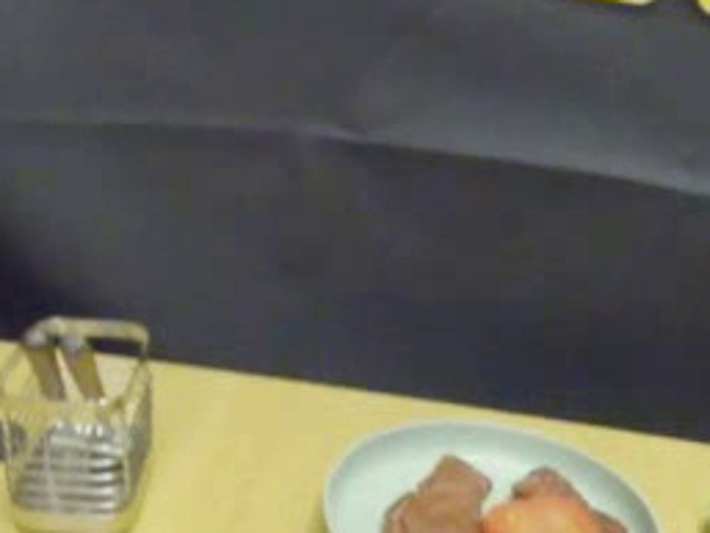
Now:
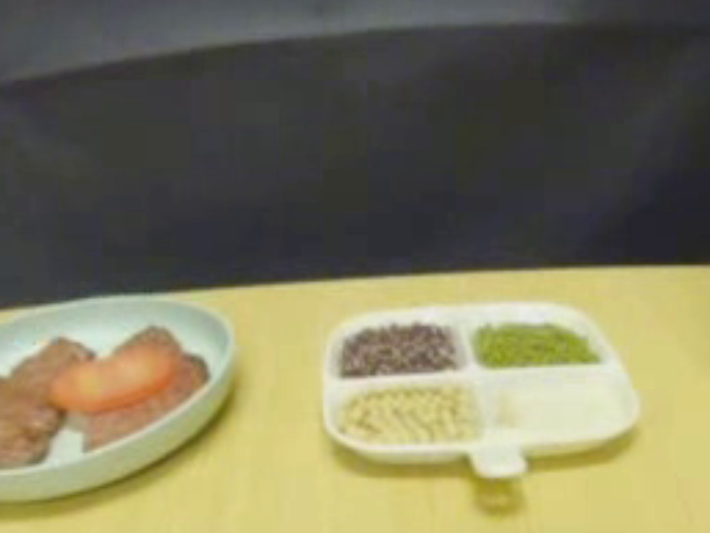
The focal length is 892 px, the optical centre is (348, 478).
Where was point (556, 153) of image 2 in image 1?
out of view
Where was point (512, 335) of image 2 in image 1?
out of view
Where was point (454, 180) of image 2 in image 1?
out of view
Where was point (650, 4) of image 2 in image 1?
out of view
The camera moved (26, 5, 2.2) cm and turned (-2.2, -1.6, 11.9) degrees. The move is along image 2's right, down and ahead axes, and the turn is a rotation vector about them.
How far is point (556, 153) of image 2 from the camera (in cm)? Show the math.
Same point in image 1: out of view, so can't triangulate
Depth by eye ≈ 69.3 cm
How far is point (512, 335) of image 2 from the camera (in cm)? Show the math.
Same point in image 1: out of view, so can't triangulate
Depth by eye ≈ 52.0 cm
